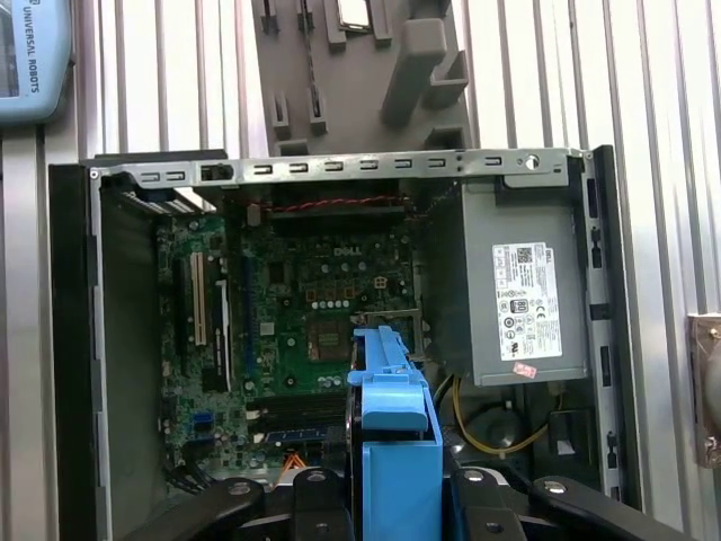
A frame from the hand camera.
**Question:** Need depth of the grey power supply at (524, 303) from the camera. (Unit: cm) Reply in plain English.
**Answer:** Relative to the camera, the grey power supply at (524, 303) sits at a depth of 30cm.

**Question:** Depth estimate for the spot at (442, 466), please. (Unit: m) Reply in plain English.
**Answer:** The spot at (442, 466) is at a depth of 0.12m.

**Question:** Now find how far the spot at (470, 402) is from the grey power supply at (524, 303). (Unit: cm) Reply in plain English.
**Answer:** The distance from the grey power supply at (524, 303) to the spot at (470, 402) is 18cm.

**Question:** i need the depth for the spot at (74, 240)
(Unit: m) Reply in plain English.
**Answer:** In this image, the depth of the spot at (74, 240) is roughly 0.27m.

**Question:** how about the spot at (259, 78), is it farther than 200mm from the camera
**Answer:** yes

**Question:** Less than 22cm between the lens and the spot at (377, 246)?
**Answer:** no

